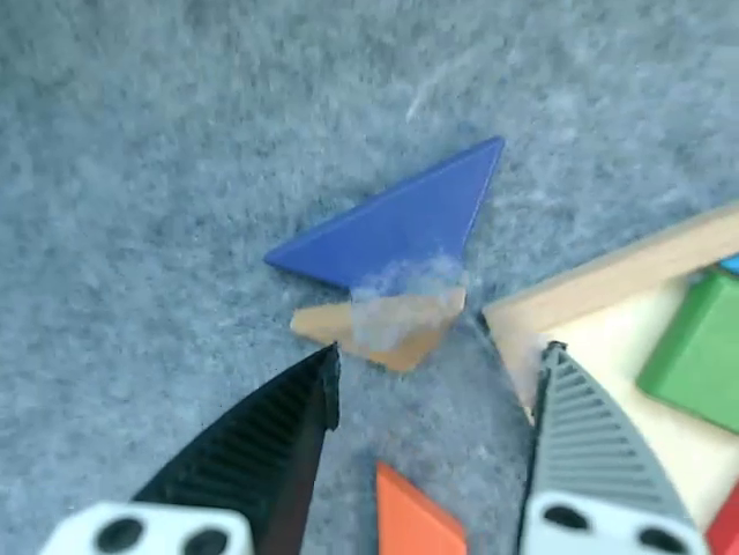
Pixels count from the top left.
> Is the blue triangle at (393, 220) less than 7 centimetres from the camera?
No
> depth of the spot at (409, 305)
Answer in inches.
5.1
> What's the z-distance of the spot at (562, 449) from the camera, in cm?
8.8
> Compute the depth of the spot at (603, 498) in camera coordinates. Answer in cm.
7.7
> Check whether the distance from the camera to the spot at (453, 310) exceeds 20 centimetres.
No
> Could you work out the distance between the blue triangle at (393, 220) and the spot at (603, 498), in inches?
2.9
